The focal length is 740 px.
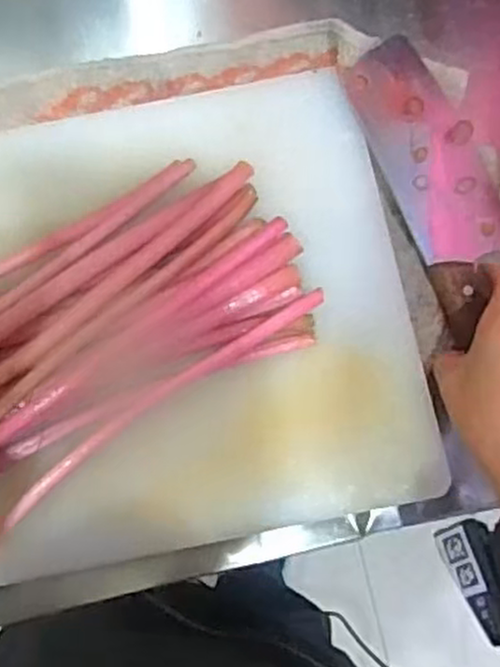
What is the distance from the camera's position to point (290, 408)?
51.8 centimetres

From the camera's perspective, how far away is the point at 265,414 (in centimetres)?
51.6

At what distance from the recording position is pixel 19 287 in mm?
488

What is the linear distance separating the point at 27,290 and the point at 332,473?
0.24m

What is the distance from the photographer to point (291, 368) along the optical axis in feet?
1.69

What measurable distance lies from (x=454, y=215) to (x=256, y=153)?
0.499ft

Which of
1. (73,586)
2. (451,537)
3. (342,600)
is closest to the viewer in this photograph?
(451,537)

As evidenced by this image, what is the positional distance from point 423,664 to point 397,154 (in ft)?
3.56

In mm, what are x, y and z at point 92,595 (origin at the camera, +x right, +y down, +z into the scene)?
(-112, 183, 517)

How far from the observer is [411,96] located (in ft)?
1.83

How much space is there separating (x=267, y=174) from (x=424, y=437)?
220 mm

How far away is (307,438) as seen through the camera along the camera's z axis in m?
0.52

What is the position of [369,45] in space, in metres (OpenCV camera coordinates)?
(0.086, -0.211, 0.543)

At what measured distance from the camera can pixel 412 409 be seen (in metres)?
0.53

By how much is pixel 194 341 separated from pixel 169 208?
0.10 meters

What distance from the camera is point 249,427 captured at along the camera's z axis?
51.5cm

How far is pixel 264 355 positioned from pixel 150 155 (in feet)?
0.58

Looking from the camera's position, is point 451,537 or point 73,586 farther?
point 73,586

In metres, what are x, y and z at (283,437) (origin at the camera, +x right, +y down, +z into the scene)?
(0.021, 0.071, 0.518)

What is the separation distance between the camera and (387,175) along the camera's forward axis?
0.55 meters

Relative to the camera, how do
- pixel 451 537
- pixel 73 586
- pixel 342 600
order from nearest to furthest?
pixel 451 537 < pixel 73 586 < pixel 342 600

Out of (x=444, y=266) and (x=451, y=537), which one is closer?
(x=451, y=537)

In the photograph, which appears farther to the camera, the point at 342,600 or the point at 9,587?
the point at 342,600
